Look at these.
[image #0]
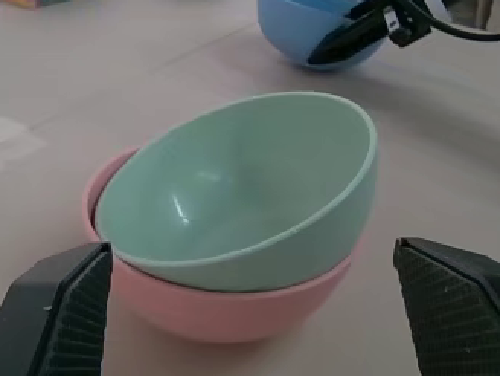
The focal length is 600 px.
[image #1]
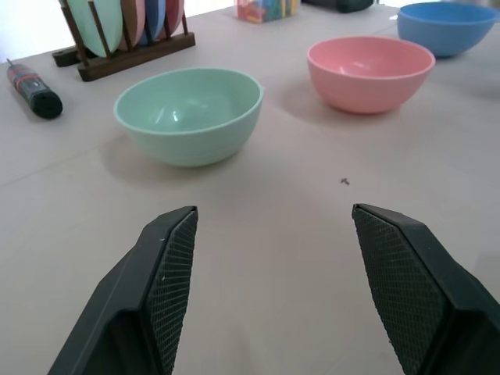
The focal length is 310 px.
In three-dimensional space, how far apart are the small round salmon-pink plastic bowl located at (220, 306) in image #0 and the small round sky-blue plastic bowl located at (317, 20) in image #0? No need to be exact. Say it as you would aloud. thirty-five centimetres
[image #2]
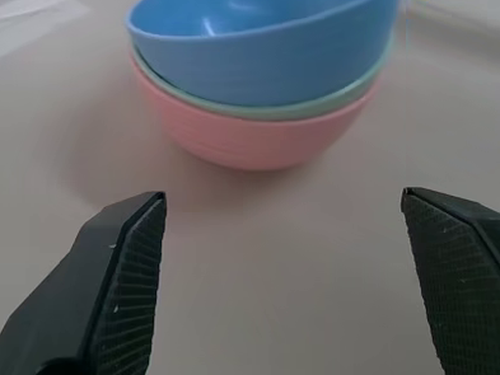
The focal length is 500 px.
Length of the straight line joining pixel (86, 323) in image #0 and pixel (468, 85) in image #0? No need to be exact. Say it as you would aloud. fifty-six centimetres
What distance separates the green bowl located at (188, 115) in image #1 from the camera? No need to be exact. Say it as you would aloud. thirty-three centimetres
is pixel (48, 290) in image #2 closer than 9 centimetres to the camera yes
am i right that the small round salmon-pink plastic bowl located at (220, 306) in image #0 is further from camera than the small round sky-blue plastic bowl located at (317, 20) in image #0 no
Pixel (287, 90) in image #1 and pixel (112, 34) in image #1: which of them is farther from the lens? pixel (112, 34) in image #1
